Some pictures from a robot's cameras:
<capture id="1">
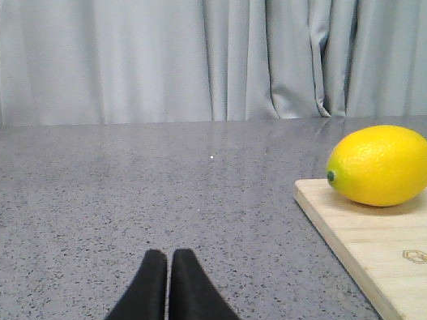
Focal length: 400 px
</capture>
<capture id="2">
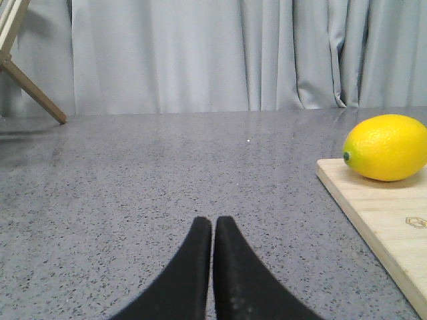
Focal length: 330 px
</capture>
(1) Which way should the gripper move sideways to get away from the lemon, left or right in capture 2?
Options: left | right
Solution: left
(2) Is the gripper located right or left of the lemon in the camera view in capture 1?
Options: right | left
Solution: left
